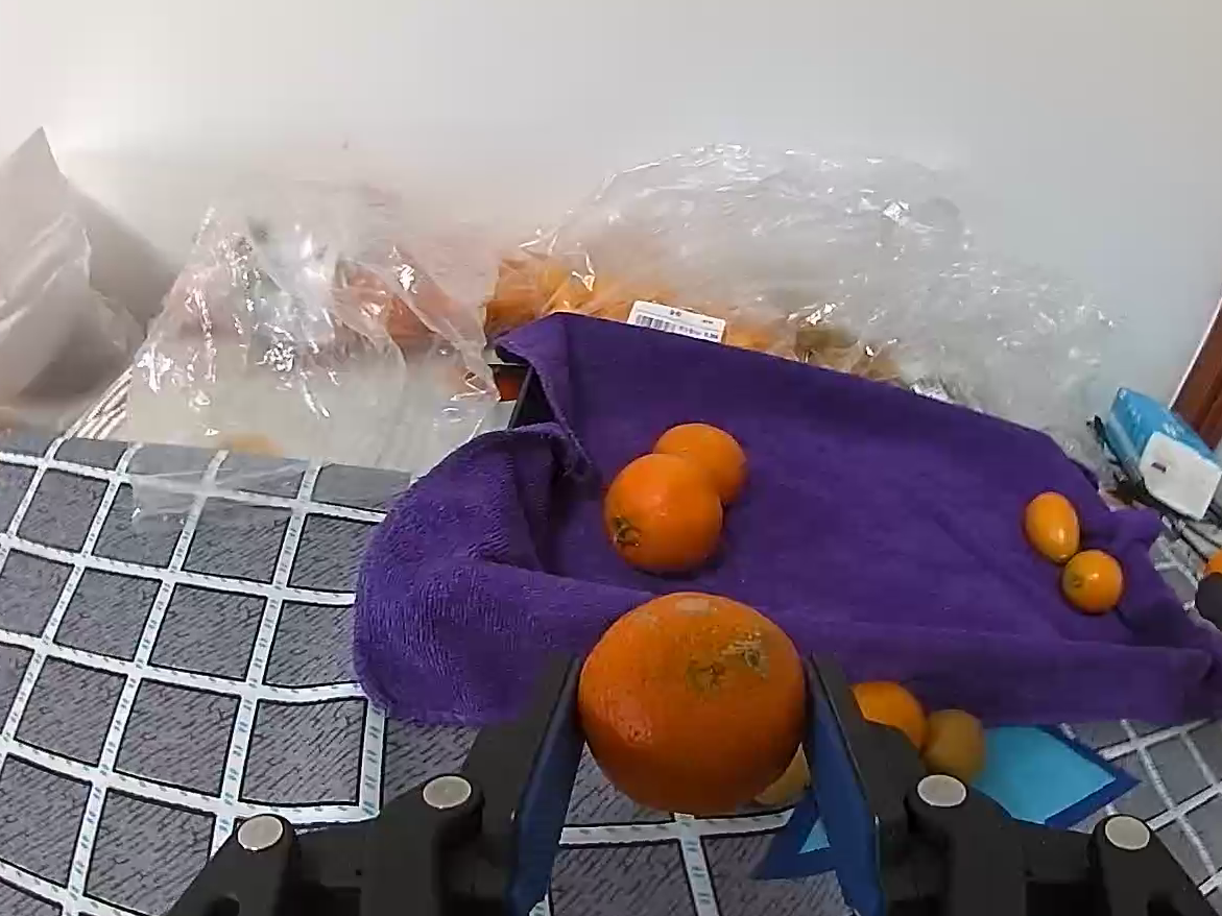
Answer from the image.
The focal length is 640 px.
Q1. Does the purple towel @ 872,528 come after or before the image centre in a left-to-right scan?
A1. after

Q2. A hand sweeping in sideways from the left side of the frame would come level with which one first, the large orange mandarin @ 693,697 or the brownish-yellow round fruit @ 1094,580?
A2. the large orange mandarin

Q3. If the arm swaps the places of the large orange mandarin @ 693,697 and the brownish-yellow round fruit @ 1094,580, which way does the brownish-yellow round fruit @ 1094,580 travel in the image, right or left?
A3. left

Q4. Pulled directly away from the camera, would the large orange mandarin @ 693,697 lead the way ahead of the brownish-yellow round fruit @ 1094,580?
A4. no

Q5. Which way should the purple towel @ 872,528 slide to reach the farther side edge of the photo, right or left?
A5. left

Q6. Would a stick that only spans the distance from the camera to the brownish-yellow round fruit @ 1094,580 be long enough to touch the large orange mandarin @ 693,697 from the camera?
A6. yes

